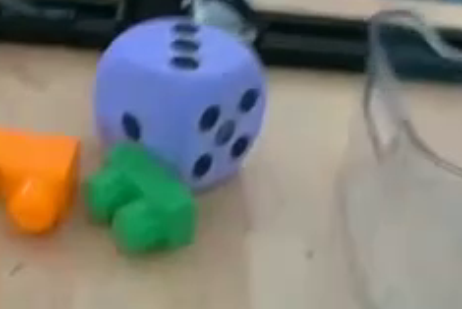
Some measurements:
From the image, the width of the purple die is estimated at 0.104m.
